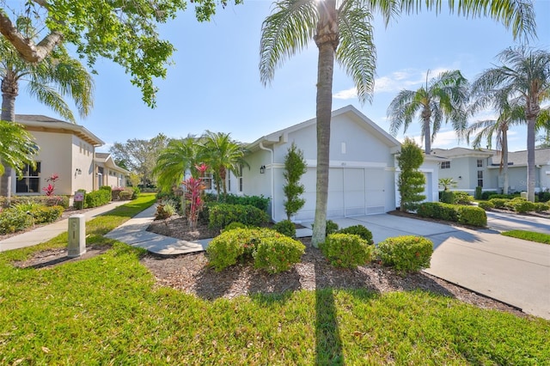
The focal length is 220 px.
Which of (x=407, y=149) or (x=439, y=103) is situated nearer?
(x=407, y=149)

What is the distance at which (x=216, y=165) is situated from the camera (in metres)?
10.5

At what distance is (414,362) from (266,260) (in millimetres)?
2514

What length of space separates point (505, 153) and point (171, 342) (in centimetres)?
2787

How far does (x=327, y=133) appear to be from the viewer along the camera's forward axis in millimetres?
5660

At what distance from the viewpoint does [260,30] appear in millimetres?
6270

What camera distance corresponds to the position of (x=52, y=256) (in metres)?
5.38

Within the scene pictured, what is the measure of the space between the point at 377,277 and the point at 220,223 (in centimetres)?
502

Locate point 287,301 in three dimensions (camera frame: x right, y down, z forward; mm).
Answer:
(197, 1866, 3502)

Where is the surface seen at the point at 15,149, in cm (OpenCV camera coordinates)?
(-611, -80, 521)

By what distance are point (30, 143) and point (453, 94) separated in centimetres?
2365

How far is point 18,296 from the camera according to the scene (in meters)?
3.47

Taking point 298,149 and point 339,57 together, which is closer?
point 339,57

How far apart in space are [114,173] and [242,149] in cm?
2644

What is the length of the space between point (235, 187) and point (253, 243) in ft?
35.4

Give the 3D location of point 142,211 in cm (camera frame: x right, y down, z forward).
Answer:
(-828, 180, 1384)

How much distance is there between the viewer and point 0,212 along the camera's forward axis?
789cm

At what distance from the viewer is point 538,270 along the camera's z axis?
489 cm

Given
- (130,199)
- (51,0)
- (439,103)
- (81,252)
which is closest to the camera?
(51,0)

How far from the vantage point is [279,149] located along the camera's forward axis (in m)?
9.76

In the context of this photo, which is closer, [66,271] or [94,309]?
[94,309]

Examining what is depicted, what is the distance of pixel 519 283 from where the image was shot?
4.32 meters

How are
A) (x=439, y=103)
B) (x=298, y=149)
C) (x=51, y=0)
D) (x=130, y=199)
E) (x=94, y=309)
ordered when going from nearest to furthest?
(x=94, y=309) → (x=51, y=0) → (x=298, y=149) → (x=439, y=103) → (x=130, y=199)
